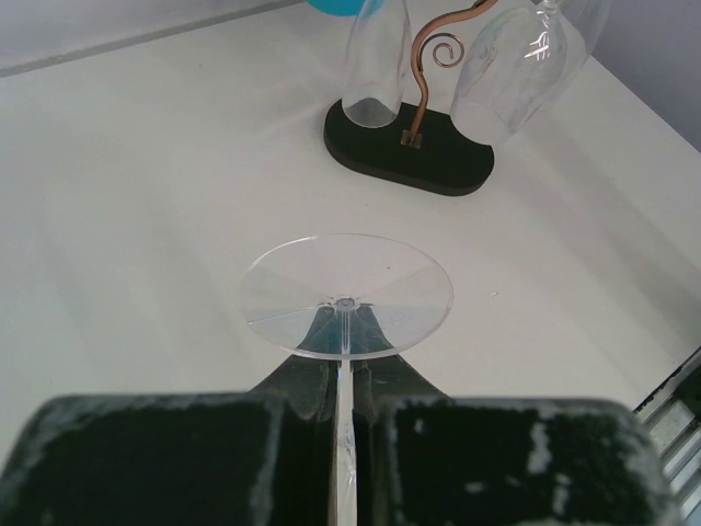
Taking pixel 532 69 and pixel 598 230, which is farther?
pixel 598 230

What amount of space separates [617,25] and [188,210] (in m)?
0.747

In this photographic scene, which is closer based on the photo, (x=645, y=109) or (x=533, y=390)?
(x=533, y=390)

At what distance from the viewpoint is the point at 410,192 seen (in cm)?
52.1

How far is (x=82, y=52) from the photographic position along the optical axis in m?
0.548

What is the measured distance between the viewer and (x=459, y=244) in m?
0.496

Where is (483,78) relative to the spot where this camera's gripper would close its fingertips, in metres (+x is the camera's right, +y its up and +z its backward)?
(0.112, 0.176, -0.209)

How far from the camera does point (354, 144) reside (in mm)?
523

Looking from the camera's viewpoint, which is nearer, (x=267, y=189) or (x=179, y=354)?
(x=179, y=354)

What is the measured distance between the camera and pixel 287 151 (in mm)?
520

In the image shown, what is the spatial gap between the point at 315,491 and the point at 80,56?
667 mm

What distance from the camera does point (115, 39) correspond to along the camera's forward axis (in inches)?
22.30

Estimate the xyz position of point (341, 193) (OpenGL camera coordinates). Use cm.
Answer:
(-1.5, 8.3, -50.5)

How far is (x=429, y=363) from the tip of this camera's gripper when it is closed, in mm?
301

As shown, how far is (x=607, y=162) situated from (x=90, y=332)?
0.669m

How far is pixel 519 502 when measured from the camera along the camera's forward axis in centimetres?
3.0

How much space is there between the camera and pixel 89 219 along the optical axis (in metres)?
0.444

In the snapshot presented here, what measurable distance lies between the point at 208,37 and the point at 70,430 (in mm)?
673

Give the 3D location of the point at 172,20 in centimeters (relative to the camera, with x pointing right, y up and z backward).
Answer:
(-25.6, 34.4, -59.5)

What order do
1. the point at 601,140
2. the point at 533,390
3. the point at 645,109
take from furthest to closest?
the point at 645,109 → the point at 601,140 → the point at 533,390

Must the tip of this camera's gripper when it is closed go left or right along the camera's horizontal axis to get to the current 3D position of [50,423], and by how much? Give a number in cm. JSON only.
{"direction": "left", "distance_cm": 2.2}

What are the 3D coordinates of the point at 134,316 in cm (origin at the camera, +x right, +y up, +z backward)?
(-21.1, -5.0, -40.6)

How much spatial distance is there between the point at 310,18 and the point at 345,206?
1.129ft

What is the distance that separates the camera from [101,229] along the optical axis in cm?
44.1

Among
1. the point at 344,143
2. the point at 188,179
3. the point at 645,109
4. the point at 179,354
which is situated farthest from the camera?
the point at 645,109

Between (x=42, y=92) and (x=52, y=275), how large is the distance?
25.1cm

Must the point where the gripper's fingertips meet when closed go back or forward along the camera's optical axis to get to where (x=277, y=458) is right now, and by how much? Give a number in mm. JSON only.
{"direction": "back", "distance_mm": 112}
